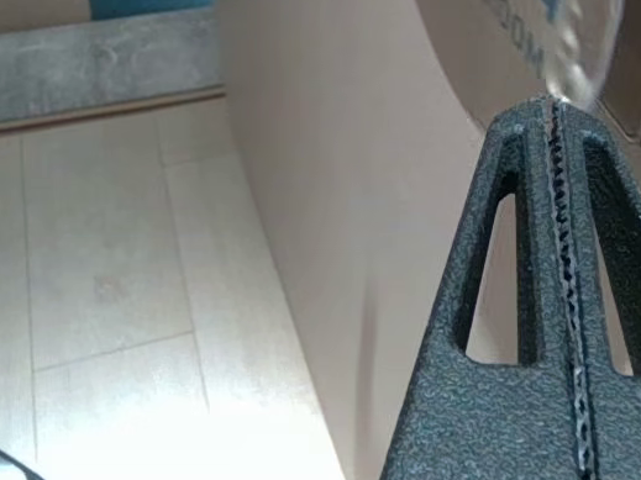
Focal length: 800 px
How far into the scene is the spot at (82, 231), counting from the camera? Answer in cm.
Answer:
124.5 centimeters.
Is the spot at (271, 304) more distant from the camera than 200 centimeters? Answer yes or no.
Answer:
No.
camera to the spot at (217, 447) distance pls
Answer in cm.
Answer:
103.3 centimeters.
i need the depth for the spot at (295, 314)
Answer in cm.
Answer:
104.2 centimeters.
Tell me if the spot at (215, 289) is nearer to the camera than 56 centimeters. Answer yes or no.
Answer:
No.
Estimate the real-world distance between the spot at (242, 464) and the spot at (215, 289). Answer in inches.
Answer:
10.2 inches.
